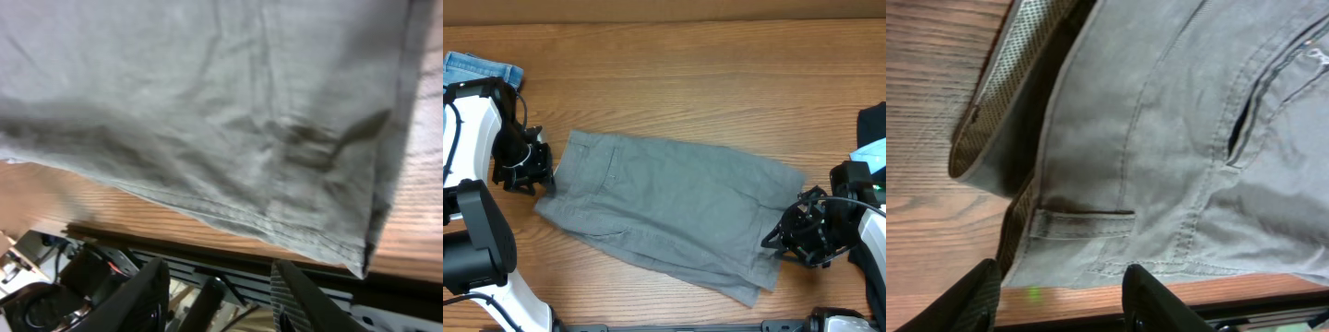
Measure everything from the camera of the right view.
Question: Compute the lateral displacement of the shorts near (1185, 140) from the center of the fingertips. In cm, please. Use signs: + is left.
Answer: -6.2

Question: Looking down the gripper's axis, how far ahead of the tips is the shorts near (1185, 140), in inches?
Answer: 2.8

